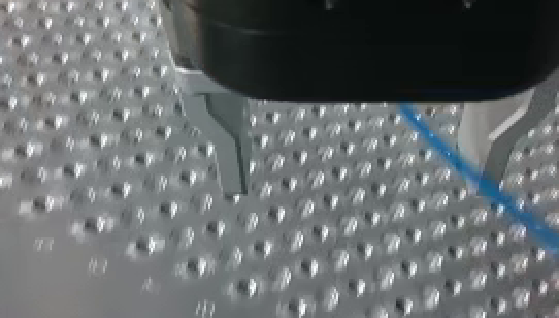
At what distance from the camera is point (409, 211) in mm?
286

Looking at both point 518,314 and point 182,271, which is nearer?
point 182,271

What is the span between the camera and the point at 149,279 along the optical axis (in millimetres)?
223

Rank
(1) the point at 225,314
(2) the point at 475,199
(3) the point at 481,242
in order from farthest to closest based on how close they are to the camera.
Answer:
1. (2) the point at 475,199
2. (3) the point at 481,242
3. (1) the point at 225,314

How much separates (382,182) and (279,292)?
3.46 inches

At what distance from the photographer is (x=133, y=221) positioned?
0.787ft

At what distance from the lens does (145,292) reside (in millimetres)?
220

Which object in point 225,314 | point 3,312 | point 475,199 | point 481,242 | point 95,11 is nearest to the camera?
point 3,312

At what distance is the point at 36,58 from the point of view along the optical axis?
0.293 metres

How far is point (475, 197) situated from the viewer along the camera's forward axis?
0.308m

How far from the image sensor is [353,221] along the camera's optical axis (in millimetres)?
272

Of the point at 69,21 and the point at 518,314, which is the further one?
the point at 69,21

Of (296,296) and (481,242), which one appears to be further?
(481,242)

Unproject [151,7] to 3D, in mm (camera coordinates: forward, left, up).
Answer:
(351, 71, 84)

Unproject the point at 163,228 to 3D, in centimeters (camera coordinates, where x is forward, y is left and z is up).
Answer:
(24.2, 4.4, -2.6)

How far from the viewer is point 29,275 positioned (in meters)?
0.213

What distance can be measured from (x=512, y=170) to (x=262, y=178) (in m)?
0.144

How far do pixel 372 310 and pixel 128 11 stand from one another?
0.681 feet

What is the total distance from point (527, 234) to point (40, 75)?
0.779ft

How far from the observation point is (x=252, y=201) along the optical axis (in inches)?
10.41

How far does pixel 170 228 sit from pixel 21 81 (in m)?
0.099

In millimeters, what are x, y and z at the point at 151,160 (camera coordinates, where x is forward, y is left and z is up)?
(266, 54, 0)
